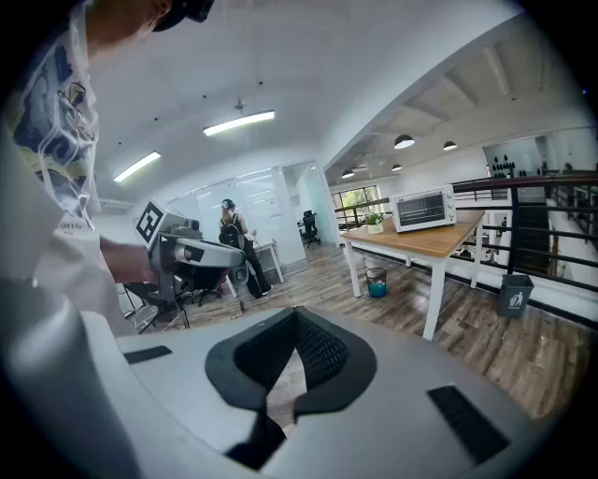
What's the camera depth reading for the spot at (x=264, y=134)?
3.16m
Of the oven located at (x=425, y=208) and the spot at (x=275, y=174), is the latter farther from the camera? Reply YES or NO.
YES
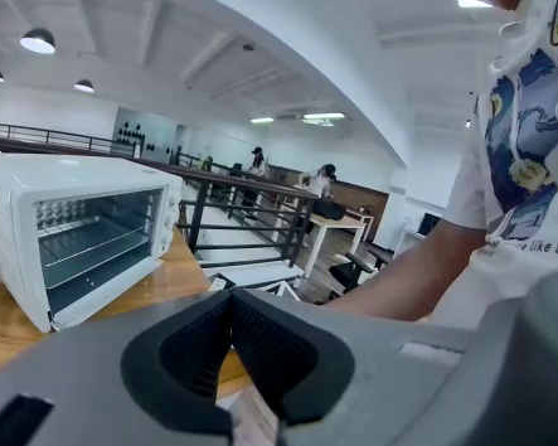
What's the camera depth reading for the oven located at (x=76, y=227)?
0.35m
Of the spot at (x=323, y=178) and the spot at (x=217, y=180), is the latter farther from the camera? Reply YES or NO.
NO
